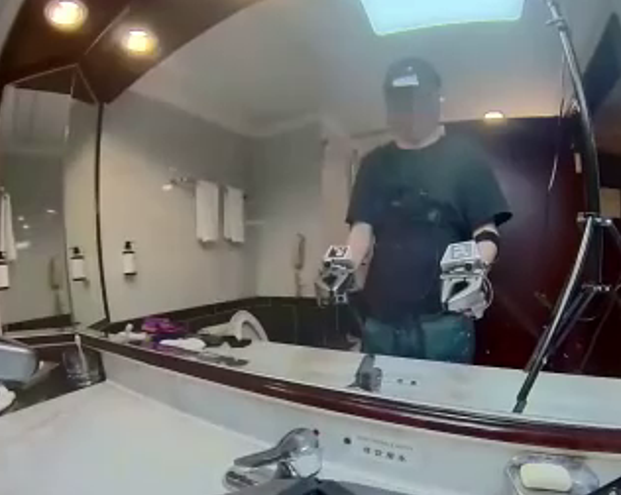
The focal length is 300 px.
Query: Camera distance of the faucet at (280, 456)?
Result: Approx. 10.8 in
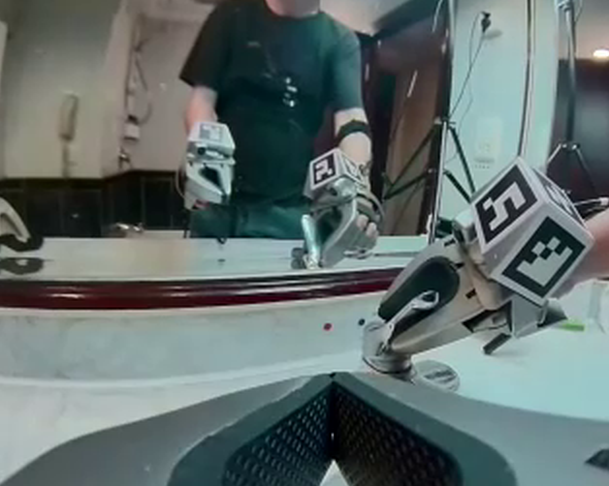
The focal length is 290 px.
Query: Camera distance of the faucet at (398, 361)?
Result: Approx. 10.8 in
